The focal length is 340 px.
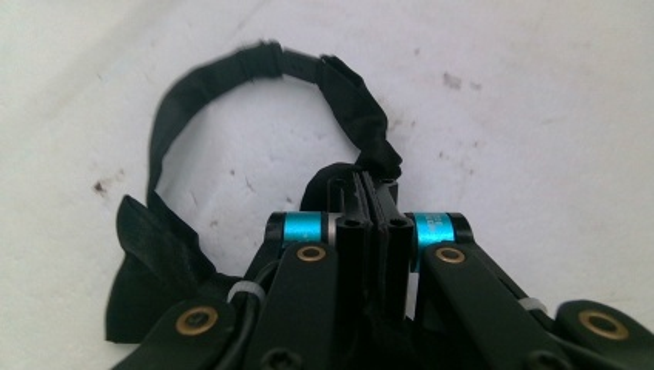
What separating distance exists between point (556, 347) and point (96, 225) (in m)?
0.141

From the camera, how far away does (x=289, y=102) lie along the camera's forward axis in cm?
13.9

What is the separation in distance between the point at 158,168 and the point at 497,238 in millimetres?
127

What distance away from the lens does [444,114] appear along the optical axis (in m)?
0.132

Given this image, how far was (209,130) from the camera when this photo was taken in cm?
13.7

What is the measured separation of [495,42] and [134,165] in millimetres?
161

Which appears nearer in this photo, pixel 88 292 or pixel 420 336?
pixel 420 336

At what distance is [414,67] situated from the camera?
14.3 centimetres

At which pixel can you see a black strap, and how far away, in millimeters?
[232, 76], 144 millimeters

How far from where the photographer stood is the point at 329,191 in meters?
0.097

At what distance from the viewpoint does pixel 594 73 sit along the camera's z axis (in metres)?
0.136

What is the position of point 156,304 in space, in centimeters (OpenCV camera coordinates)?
(-4.6, 3.2, 9.0)

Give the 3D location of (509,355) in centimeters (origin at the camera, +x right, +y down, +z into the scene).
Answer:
(2.6, 2.4, 4.7)

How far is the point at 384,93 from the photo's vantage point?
139mm

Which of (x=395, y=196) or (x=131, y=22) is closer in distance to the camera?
(x=395, y=196)

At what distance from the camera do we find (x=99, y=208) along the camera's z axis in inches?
4.97

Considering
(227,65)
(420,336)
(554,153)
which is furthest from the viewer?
(227,65)
